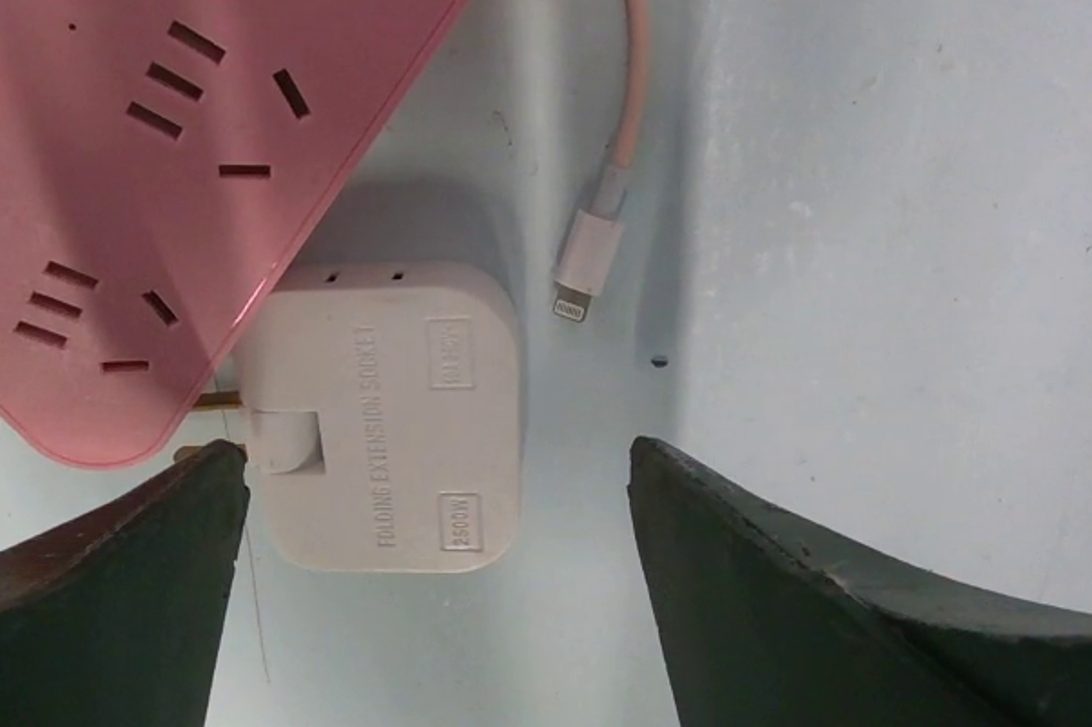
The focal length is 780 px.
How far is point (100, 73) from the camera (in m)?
0.11
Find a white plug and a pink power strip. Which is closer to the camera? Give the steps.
White plug: pixel (376, 356), depth ≈ 14.3 cm
Pink power strip: pixel (55, 116), depth ≈ 10.9 cm
Compare the depths: 10.9 < 14.3
Closer to the camera: pink power strip
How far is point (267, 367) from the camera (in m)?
0.15
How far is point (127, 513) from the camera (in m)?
0.10
